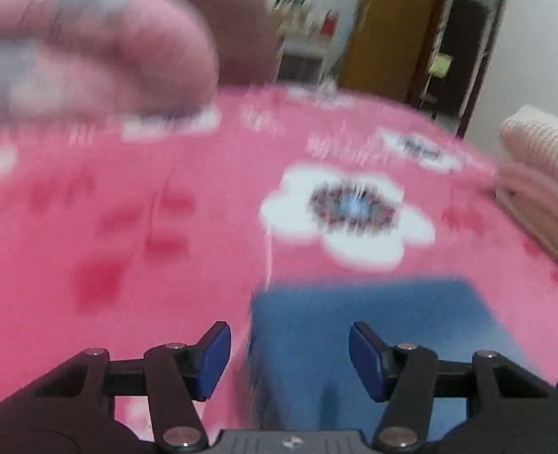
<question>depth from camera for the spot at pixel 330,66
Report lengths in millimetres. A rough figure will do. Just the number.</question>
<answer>2235</answer>
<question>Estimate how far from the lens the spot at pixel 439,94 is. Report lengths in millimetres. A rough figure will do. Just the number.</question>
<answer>2922</answer>
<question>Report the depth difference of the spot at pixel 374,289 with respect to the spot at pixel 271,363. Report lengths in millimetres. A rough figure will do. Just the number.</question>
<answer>64</answer>
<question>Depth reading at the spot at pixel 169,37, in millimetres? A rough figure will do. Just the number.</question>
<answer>573</answer>
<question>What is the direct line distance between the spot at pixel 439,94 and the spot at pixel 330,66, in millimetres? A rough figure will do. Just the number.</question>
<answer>1304</answer>
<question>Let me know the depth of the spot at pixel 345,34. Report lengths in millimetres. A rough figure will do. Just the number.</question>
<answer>2114</answer>
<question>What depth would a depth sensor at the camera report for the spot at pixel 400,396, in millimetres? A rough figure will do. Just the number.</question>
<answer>72</answer>
